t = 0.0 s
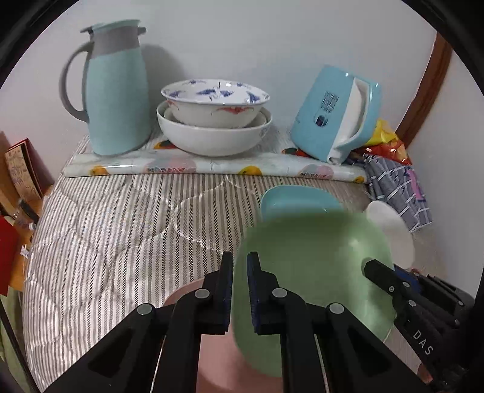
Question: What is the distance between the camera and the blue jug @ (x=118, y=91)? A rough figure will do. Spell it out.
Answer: Eight inches

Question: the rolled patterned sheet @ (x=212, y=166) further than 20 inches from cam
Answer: No

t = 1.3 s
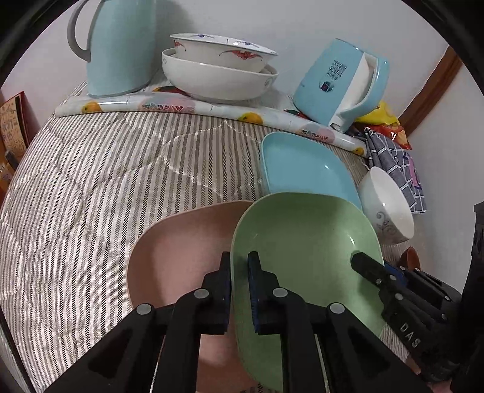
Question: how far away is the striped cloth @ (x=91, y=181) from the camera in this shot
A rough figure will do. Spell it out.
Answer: Six inches

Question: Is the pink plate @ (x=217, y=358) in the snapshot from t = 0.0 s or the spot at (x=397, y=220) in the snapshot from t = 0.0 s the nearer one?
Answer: The pink plate @ (x=217, y=358) in the snapshot from t = 0.0 s

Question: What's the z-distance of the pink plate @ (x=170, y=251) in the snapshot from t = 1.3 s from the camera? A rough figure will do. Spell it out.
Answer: Five inches

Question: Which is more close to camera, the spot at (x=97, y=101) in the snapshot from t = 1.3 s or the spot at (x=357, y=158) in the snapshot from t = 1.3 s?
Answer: The spot at (x=97, y=101) in the snapshot from t = 1.3 s

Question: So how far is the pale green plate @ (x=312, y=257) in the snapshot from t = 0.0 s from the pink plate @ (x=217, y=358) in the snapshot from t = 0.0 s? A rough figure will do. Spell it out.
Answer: Five inches

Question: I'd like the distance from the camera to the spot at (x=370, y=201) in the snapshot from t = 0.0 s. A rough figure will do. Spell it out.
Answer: Thirteen inches

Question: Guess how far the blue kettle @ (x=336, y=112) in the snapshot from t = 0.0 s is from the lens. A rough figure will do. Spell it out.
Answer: Eleven inches

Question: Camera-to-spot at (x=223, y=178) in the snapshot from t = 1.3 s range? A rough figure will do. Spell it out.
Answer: Eight inches

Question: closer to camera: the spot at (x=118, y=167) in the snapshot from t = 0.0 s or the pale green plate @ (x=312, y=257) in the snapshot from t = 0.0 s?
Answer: The pale green plate @ (x=312, y=257) in the snapshot from t = 0.0 s

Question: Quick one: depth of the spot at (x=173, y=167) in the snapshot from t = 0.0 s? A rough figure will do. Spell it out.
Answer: Ten inches

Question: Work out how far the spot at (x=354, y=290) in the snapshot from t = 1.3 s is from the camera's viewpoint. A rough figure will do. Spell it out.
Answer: Five inches

